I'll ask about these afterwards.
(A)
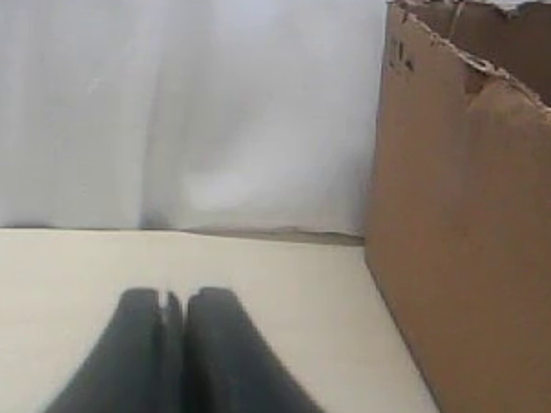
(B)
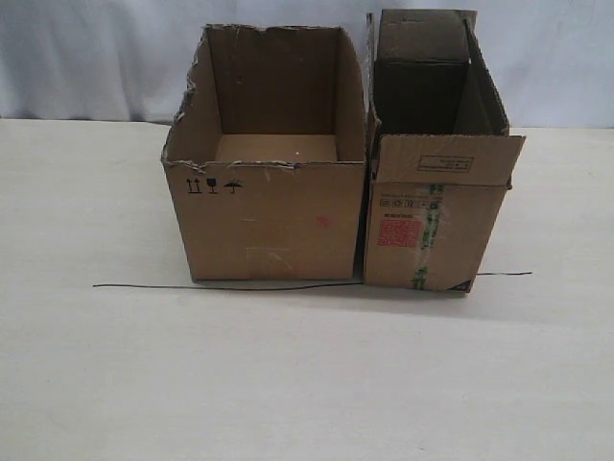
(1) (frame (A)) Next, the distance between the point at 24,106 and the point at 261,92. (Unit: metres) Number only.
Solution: 0.178
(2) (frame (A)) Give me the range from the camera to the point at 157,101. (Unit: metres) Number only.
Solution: 0.667
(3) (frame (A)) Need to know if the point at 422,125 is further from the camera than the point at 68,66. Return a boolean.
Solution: False
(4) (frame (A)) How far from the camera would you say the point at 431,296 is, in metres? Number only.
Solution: 0.539
